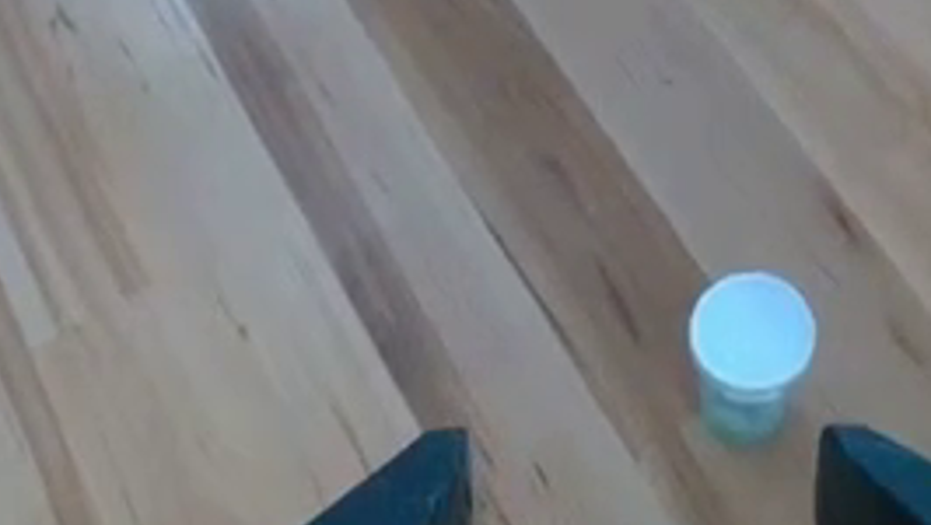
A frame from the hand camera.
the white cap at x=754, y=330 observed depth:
24 centimetres
